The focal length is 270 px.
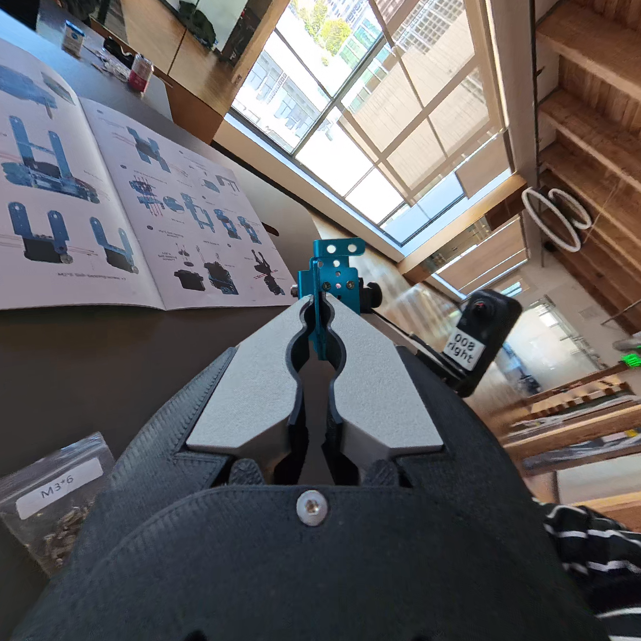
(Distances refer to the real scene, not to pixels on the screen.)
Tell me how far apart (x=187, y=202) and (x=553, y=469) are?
624.8 cm

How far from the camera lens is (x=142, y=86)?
1.175 meters

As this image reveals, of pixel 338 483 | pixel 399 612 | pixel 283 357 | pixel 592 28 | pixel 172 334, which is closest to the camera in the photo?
pixel 399 612

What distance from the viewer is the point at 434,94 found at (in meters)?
3.594

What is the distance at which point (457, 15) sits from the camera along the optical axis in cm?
293.3

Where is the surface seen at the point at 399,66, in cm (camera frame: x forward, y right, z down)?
(319.6, 93.8, -301.7)

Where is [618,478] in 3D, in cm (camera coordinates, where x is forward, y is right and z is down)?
(469.4, 519.5, 275.9)

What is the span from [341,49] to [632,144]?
3657 mm

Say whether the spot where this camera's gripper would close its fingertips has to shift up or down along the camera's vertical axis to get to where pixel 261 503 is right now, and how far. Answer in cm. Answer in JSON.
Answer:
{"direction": "down", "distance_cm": 4.9}

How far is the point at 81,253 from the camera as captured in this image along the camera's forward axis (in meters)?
0.195

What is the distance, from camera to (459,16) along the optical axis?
9.661ft

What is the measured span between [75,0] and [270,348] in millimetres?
2135

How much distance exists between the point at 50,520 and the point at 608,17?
16.098 ft

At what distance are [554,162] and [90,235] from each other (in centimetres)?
673.8

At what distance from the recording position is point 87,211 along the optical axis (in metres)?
0.216

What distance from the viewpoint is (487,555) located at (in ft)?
0.145

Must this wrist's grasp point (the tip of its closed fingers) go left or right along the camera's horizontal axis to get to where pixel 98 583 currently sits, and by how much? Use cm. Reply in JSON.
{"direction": "left", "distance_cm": 3.4}

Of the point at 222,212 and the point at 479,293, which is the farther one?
the point at 222,212

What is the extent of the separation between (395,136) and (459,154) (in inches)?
53.15

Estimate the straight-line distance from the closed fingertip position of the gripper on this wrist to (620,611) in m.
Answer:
0.398

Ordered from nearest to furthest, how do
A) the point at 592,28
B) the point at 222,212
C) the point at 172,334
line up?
the point at 172,334 < the point at 222,212 < the point at 592,28

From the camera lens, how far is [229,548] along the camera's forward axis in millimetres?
45

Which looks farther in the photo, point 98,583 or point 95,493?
point 95,493

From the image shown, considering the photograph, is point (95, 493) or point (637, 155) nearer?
point (95, 493)

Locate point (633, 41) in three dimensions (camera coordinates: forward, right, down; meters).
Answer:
(2.487, 2.891, -2.582)

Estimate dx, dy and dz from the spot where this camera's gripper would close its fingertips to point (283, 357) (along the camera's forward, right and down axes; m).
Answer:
(-0.061, -0.012, 0.027)

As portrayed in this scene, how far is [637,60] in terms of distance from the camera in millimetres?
2459
